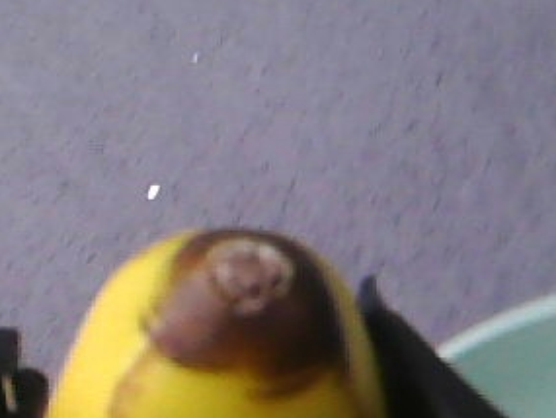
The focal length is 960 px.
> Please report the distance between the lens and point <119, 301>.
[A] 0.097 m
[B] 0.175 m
[A]
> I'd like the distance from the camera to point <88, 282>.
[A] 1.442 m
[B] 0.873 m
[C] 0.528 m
[C]
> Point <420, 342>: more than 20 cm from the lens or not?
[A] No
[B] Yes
[A]
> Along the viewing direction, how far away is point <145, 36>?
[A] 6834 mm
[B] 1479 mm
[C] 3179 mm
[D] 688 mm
[D]
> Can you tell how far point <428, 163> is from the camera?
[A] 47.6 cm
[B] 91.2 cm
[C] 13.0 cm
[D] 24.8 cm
[A]
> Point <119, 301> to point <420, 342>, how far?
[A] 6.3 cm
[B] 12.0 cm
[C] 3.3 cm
[C]
